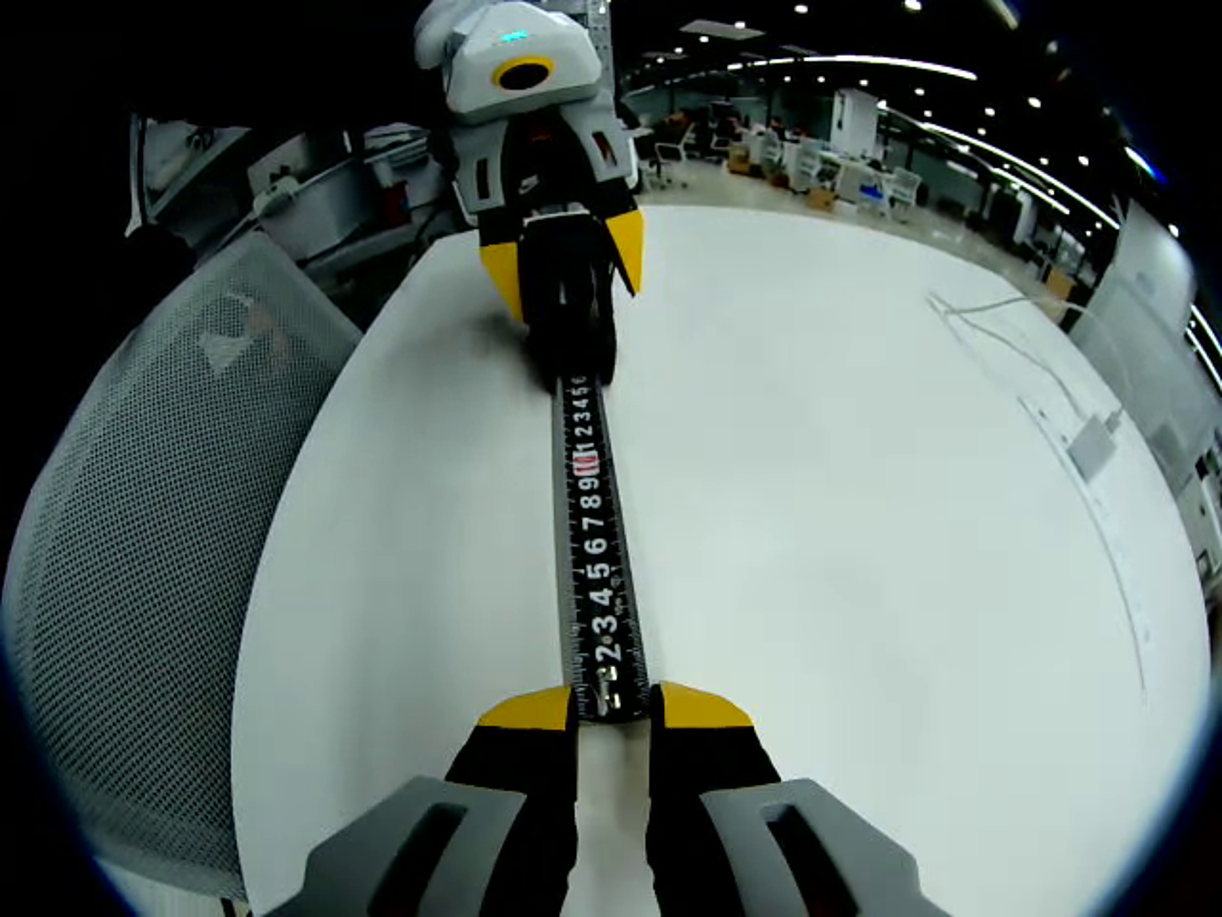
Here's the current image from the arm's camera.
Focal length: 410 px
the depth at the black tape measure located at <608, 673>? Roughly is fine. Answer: 12 centimetres
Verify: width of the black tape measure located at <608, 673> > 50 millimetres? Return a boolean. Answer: False
